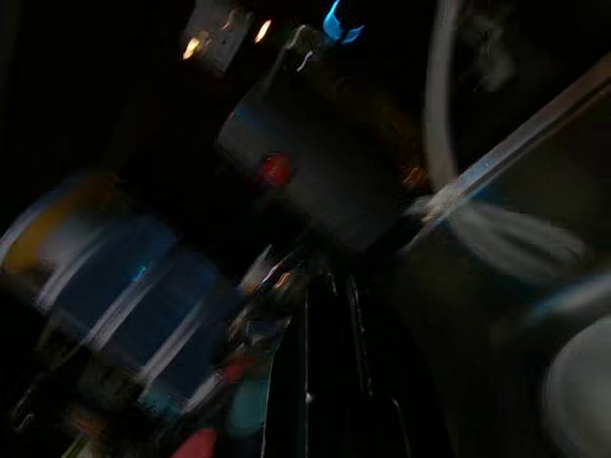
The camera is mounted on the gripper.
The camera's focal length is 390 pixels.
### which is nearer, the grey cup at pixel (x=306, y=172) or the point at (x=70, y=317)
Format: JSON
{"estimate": "grey cup at pixel (x=306, y=172)"}

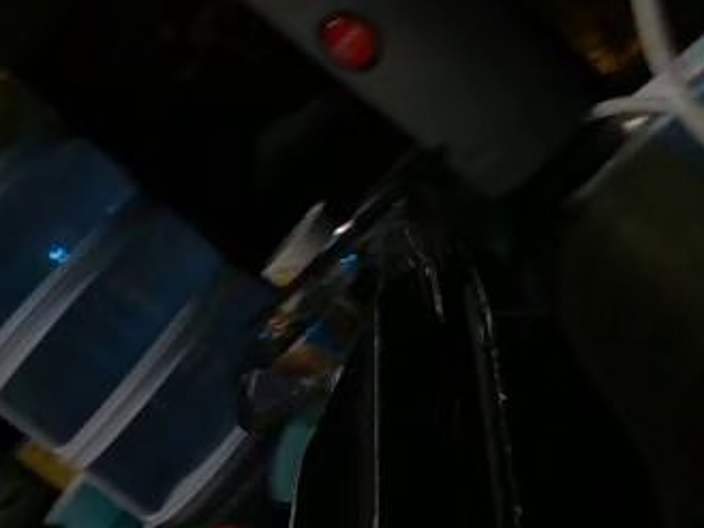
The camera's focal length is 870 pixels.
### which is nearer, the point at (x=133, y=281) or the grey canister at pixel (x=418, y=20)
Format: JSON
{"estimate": "grey canister at pixel (x=418, y=20)"}

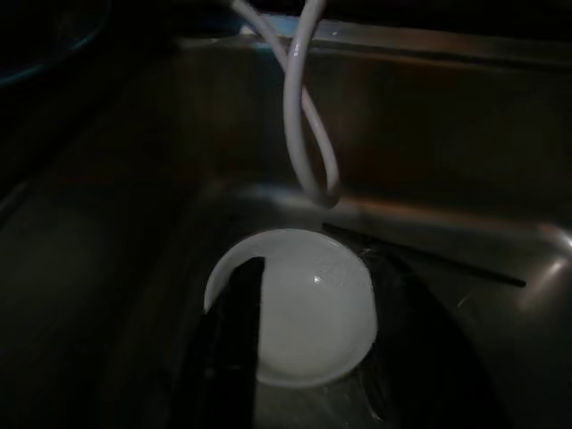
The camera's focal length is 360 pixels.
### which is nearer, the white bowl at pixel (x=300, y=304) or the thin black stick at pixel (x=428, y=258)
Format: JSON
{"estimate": "white bowl"}

